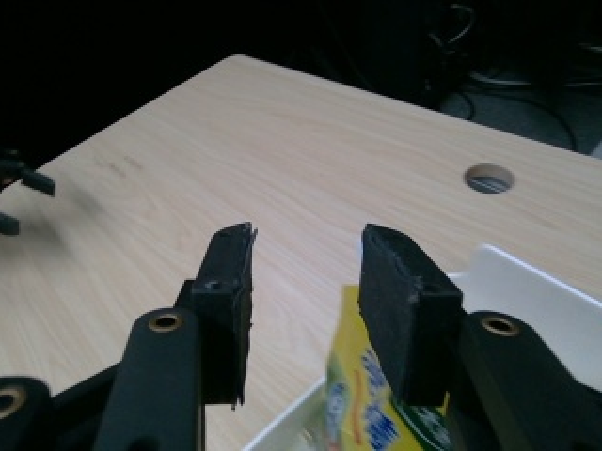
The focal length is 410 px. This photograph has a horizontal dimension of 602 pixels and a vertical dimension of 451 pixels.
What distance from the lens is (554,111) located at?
1.62 meters

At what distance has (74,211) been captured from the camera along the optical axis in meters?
0.53

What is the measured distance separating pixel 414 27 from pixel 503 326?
5.059 feet

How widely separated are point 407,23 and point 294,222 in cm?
123.6

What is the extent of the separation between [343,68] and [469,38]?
1.647ft

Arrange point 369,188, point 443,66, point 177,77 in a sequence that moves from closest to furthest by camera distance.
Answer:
point 369,188
point 177,77
point 443,66

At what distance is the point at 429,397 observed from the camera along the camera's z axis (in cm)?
7.9

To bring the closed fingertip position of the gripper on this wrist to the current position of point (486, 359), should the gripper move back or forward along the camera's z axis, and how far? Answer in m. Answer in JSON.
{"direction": "back", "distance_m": 0.051}

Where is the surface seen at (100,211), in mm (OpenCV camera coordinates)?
(-266, -19, 522)

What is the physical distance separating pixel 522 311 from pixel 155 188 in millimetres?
438

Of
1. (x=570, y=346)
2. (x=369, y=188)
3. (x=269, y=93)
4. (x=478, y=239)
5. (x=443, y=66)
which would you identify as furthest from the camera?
(x=443, y=66)

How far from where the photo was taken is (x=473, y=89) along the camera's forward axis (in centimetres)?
178.3

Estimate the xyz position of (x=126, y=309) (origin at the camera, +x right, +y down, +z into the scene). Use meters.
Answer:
(-0.179, 0.086, 0.405)

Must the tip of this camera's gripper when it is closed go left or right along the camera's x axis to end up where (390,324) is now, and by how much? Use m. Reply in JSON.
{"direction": "right", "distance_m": 0.018}

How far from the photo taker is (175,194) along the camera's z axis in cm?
52.0

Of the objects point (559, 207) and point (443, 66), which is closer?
point (559, 207)

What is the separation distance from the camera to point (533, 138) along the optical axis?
5.026 feet

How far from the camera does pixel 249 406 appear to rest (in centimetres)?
32.1

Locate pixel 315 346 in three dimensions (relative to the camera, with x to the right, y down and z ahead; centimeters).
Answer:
(1.1, 10.3, 34.9)

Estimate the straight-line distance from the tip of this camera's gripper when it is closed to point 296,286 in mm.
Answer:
286

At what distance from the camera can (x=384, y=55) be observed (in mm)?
1526

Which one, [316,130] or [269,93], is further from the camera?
[269,93]

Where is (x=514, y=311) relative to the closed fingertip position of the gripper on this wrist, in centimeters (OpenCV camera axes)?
(14.6, 5.2, 17.9)

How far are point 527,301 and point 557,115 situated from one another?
1607 millimetres

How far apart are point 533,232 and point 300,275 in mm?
222

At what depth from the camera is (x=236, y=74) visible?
728 mm

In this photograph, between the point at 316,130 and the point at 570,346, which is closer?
the point at 570,346
